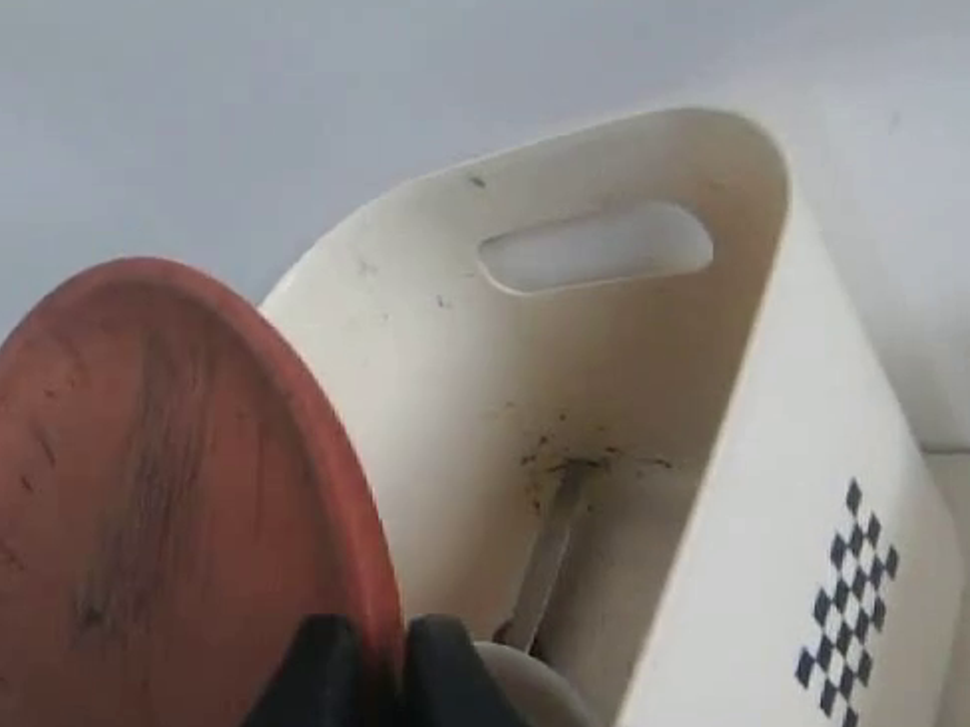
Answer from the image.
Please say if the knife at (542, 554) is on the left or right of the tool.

Right

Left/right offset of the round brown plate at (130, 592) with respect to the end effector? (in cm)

Left by 4.0 centimetres

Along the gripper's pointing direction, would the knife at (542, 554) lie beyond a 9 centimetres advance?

Yes

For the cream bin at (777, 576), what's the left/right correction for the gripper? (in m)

Right by 0.074 metres

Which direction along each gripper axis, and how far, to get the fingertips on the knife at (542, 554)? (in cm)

Right by 6.3 centimetres / down by 10.2 centimetres / forward by 22.2 centimetres

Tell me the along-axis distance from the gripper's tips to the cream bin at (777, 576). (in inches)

2.3 inches

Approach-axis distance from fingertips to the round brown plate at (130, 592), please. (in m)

0.037 metres

